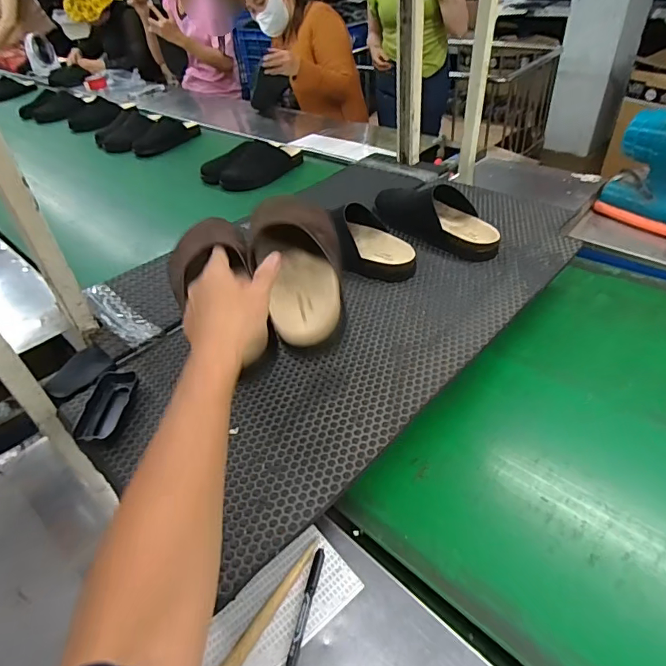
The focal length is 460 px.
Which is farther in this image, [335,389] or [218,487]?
[335,389]

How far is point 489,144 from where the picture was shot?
97.65 inches

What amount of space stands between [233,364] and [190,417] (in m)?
0.054

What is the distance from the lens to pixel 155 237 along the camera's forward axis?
1.108 m

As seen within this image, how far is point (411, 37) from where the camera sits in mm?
1026

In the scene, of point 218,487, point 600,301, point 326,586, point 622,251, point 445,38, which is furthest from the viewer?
point 445,38

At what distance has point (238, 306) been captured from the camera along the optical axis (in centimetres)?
39.2

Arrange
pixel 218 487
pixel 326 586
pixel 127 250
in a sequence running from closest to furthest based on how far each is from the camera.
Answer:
pixel 218 487, pixel 326 586, pixel 127 250

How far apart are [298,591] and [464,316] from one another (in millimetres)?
440

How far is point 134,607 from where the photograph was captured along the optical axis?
0.834 feet

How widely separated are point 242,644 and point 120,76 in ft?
8.785

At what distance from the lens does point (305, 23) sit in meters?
1.712

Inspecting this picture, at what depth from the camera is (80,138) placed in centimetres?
181.5

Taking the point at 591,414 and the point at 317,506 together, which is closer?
the point at 317,506

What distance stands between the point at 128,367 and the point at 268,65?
1.319 m

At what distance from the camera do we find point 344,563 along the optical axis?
49.2 centimetres

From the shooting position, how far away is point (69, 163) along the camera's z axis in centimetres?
160.9

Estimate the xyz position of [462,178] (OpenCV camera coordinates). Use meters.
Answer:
(0.335, -0.399, 1.196)

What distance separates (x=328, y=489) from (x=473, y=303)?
385 mm

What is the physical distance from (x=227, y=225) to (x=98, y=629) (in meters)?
0.474

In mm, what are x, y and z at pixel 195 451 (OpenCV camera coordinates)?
(-95, 82, 318)

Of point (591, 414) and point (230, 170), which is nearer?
point (591, 414)

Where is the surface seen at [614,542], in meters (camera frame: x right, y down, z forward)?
(0.309, 0.230, 0.506)
